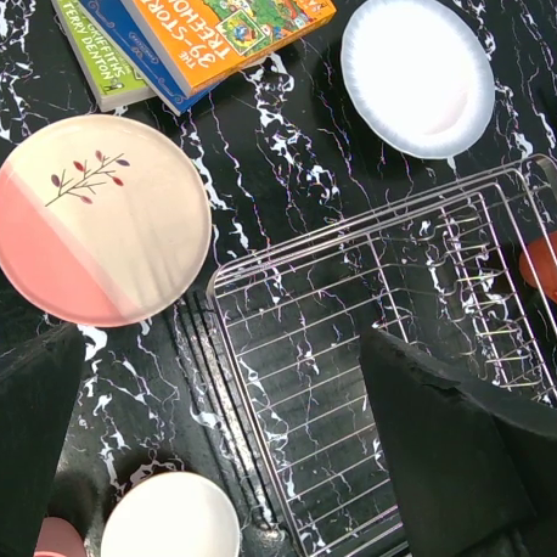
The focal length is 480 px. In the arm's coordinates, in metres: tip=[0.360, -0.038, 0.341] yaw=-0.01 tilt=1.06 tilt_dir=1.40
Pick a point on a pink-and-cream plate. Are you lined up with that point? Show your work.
Pink-and-cream plate: pixel (101, 215)
Going straight down, the gripper lands at: (135, 344)
Offset right in the image ~ -0.039 m
Offset up in the image ~ 0.123 m
Image right, in the arm's axes = (cos(yaw), sin(yaw)) = (cos(-0.01), sin(-0.01)) = (1.000, -0.010)
Image up, in the arm's axes = (-sin(yaw), cos(yaw)) = (0.010, 1.000)
Move = offset right * image right + offset up * image up = -0.039 * (1.000, -0.010) + 0.123 * (0.010, 1.000) = (-0.038, 0.123) m
New position = tip + move = (0.360, -0.038) + (-0.038, 0.123) = (0.322, 0.085) m
Length of the move = sqrt((-0.038)**2 + 0.123**2) = 0.129 m
Lined up (within 0.02 m)? 0.129 >= 0.02, so no
